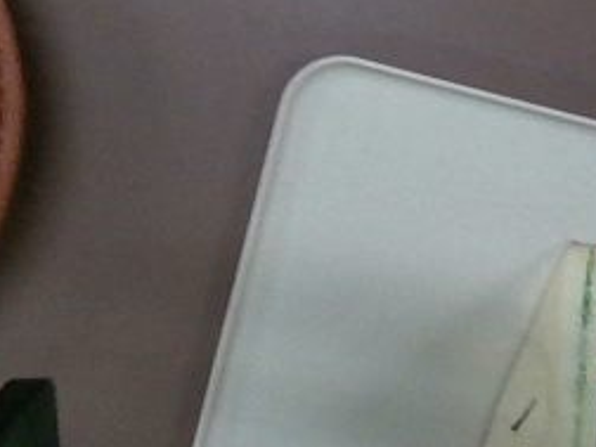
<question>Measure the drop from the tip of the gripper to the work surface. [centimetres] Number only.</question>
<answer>34.0</answer>
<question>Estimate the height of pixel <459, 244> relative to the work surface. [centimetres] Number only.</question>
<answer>0.0</answer>
